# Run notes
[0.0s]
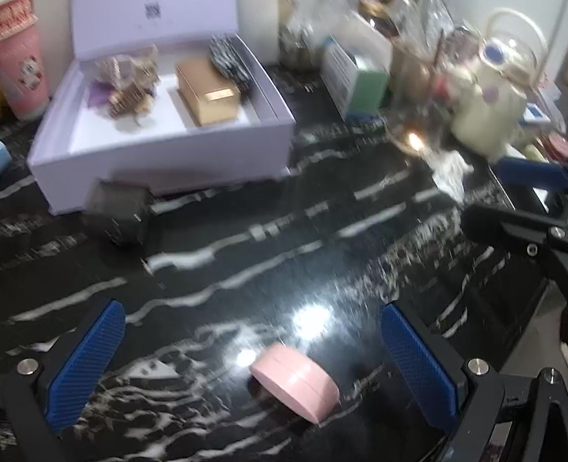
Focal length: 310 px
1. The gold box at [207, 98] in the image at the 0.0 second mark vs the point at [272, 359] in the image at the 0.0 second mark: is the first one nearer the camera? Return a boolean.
false
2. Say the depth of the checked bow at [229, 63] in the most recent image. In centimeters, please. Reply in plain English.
Along the camera's viewing axis, the checked bow at [229, 63] in the most recent image is 29.7 centimetres out.
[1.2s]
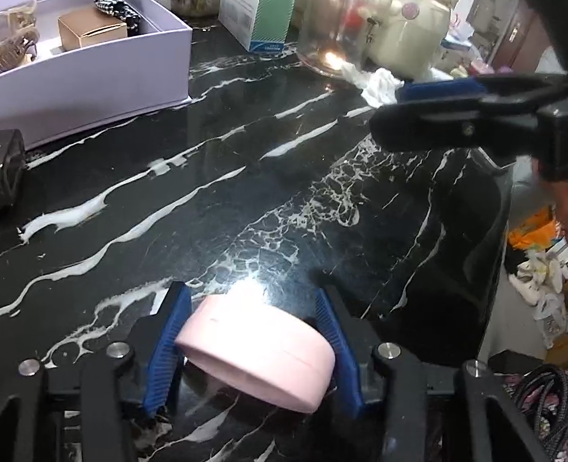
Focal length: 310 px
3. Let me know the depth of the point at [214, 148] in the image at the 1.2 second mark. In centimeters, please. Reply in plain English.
The distance from the camera to the point at [214, 148] in the image at the 1.2 second mark is 18.5 centimetres.
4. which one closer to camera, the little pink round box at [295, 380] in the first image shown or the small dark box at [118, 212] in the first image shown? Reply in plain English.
From the camera's viewpoint, the closer of the little pink round box at [295, 380] in the first image shown and the small dark box at [118, 212] in the first image shown is the little pink round box.
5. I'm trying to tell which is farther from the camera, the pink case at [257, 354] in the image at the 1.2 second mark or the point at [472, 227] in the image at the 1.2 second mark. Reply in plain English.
Comparing the pink case at [257, 354] in the image at the 1.2 second mark with the point at [472, 227] in the image at the 1.2 second mark, the object at greater depth is the point at [472, 227] in the image at the 1.2 second mark.
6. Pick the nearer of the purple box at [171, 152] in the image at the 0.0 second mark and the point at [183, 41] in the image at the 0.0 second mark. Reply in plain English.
Of the point at [183, 41] in the image at the 0.0 second mark and the purple box at [171, 152] in the image at the 0.0 second mark, the one nearer the lens is the purple box at [171, 152] in the image at the 0.0 second mark.
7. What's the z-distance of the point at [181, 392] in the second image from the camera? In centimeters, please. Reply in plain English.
The point at [181, 392] in the second image lies at roughly 10.4 centimetres from the camera.
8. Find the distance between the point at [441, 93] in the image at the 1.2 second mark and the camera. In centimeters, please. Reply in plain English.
Relative to the camera, the point at [441, 93] in the image at the 1.2 second mark sits at a depth of 16.6 centimetres.
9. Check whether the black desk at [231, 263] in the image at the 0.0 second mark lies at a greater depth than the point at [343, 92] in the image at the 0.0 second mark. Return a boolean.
false
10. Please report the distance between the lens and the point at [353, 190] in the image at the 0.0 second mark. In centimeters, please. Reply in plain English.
The picture puts the point at [353, 190] in the image at the 0.0 second mark at a depth of 28.2 centimetres.
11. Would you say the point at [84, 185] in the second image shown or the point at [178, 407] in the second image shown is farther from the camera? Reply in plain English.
Ranking the point at [84, 185] in the second image shown and the point at [178, 407] in the second image shown by depth, the farther comes out as the point at [84, 185] in the second image shown.
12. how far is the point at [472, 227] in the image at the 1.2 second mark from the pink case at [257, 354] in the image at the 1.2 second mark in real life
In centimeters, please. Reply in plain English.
The straight-line distance between the pink case at [257, 354] in the image at the 1.2 second mark and the point at [472, 227] in the image at the 1.2 second mark is 20.2 centimetres.
